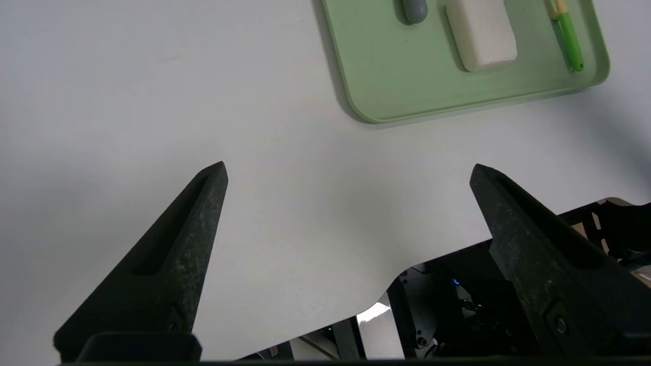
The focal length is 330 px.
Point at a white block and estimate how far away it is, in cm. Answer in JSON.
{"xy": [480, 24], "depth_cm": 34.6}
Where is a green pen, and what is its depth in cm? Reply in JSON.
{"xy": [561, 17], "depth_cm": 41.0}
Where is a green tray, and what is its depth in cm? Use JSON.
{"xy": [408, 80], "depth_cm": 34.2}
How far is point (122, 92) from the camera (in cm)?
26.6
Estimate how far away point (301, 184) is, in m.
0.298
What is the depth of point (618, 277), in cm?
7.5
